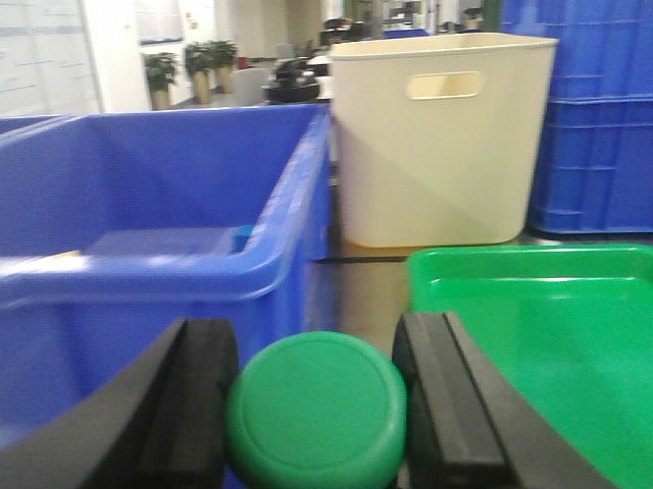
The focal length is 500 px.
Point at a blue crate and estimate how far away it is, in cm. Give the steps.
Position in the image: (593, 182)
Edge pixels: (590, 99), (590, 232)
Apparent span = 232 - 99 = 133 px
Physical span ≈ 16.1 cm
Depth = focal length · physical span / apparent span = 500 · 16.1 / 133 = 60.5 cm
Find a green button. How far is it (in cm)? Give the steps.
Position in the image: (316, 404)
Edge pixels: (227, 410), (405, 410)
Apparent span = 405 - 227 = 178 px
Physical span ≈ 3.3 cm
Depth = focal length · physical span / apparent span = 500 · 3.3 / 178 = 9.3 cm
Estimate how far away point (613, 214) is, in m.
0.603
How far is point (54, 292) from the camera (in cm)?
23.0
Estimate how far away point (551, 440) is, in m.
0.073
